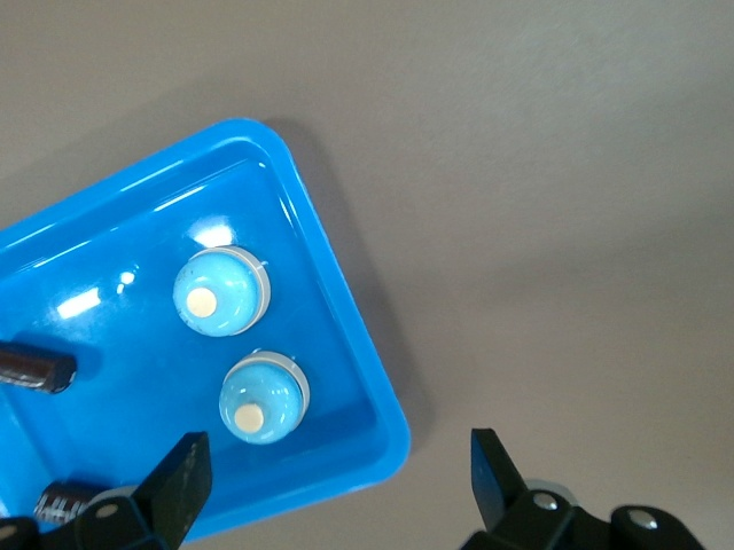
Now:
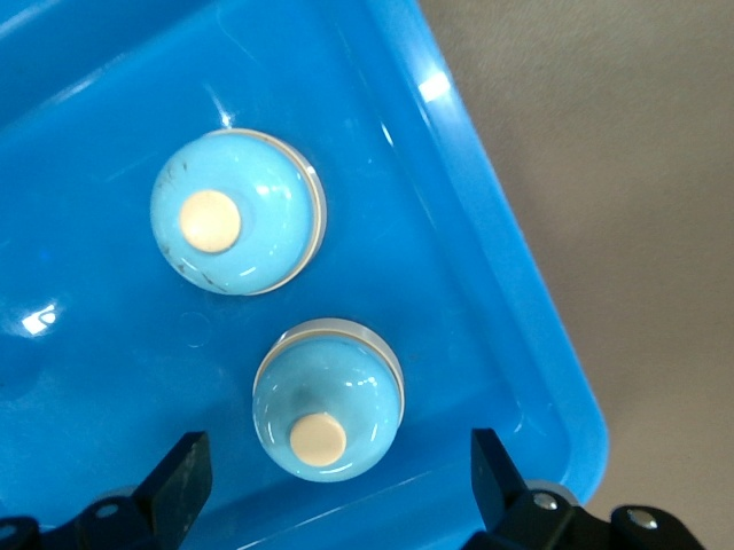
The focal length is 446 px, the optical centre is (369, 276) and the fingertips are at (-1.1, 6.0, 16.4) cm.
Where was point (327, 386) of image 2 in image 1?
[257, 390]
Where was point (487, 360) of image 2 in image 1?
[357, 384]
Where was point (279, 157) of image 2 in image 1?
[240, 266]
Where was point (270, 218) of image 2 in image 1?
[233, 297]
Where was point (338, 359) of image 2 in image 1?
[265, 376]
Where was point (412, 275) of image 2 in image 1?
[316, 331]
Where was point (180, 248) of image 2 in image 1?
[186, 312]
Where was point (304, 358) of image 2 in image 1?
[247, 373]
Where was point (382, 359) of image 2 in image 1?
[292, 377]
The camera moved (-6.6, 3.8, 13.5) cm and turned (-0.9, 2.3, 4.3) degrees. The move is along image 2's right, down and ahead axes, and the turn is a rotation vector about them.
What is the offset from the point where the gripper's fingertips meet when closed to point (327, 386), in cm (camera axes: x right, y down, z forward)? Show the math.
Same point in image 1: (257, 390)
Lens distortion: small
Without the rotation = (257, 390) rotated by (0.9, -2.3, -4.3) degrees = (247, 393)
Shift in x = 247 − 327 = -80 px
Pixels from centre = 247 − 369 = -122 px
Depth = (focal length × move right − pixels from centre × move ahead) / shift = (446 × (-6.6) − (-122) × 13.5) / (-80) = (-2943.6 − (-1647)) / (-80) = -1296.6 / (-80) = 16.2 cm
Right of the camera = (x − centre x) × depth / focal length = (327 − 369) × 16.2 / 446 = -1.5 cm
Down from the camera = (y − centre y) × depth / focal length = (386 − 276) × 16.2 / 446 = 4.0 cm
Offset = (right, down, depth) − fingertips = (-1.5, 4.0, 16.2) − (-1.1, 6.0, 16.4) = (-0.4, -2.0, -0.2) cm
If I closed now, would that point be between the fingertips? no
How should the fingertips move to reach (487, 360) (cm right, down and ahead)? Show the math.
Same point in image 1: (357, 384)
Lens distortion: small
Without the rotation = (357, 384) rotated by (0.9, -2.3, -4.3) degrees = (347, 378)
Shift in x = 347 − 487 = -140 px
Pixels from centre = 347 − 369 = -22 px
Depth = (focal length × move right − pixels from centre × move ahead) / shift = (446 × (-6.6) − (-22) × 13.5) / (-140) = (-2943.6 − (-297)) / (-140) = -2646.6 / (-140) = 18.9 cm
Right of the camera = (x − centre x) × depth / focal length = (487 − 369) × 18.9 / 446 = 5.0 cm
Down from the camera = (y − centre y) × depth / focal length = (360 − 276) × 18.9 / 446 = 3.6 cm
Offset = (right, down, depth) − fingertips = (5.0, 3.6, 18.9) − (-1.1, 6.0, 16.4) = (6.1, -2.4, 2.5) cm
If I closed now, would that point be between the fingertips? no
